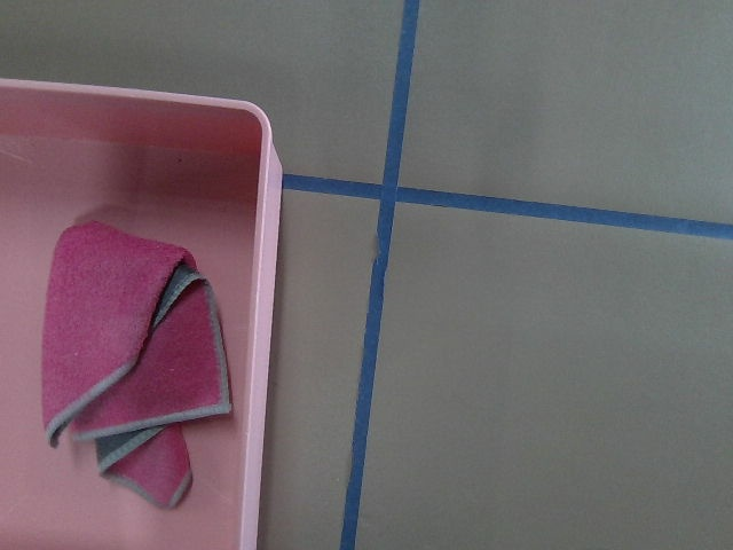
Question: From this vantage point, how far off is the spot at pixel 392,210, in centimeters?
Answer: 36.0 cm

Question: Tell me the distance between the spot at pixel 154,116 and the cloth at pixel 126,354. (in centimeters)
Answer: 14.4 cm

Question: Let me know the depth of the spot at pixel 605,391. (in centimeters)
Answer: 37.0 cm

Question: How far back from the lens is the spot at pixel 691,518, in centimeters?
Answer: 37.6 cm

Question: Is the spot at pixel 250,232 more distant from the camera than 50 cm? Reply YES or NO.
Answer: NO

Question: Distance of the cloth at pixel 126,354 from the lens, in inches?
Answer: 12.7 in

